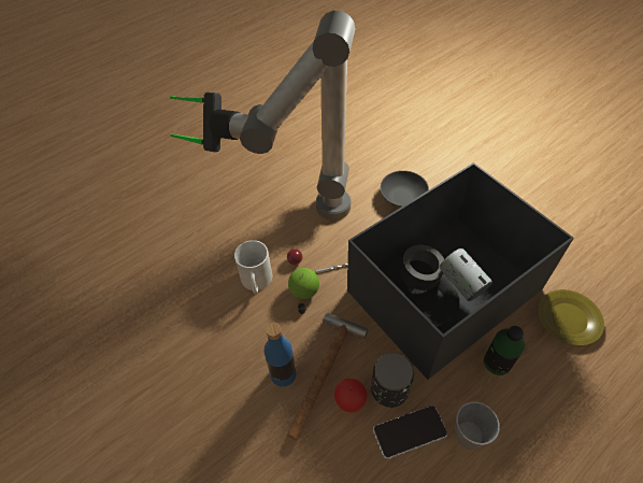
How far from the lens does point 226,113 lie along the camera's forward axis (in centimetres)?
120.6

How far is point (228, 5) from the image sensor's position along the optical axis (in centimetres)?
219.5

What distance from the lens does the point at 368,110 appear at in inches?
69.31

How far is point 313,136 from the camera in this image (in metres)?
1.690

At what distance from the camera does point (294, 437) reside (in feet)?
3.596

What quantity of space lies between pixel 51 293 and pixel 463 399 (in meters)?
1.077

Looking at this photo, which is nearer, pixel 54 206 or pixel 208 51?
pixel 54 206

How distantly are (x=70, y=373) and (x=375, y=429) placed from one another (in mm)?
729

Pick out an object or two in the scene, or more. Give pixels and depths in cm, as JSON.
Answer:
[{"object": "phone", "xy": [410, 431], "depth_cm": 111.2}, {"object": "jar", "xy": [391, 380], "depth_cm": 107.4}, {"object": "bottle", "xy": [279, 356], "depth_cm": 106.7}]

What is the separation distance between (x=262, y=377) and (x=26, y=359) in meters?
0.583

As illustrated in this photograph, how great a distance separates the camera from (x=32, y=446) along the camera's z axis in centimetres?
111.9

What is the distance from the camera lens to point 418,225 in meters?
1.330

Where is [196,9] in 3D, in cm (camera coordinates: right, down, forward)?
(-53.8, -99.8, 218.7)

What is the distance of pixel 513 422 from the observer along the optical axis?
112.8 cm

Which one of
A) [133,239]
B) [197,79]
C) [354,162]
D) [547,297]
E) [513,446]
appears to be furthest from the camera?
[197,79]

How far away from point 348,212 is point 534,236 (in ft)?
1.649

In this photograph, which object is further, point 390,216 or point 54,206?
point 54,206

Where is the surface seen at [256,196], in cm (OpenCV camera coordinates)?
(-19.6, -13.6, 153.9)
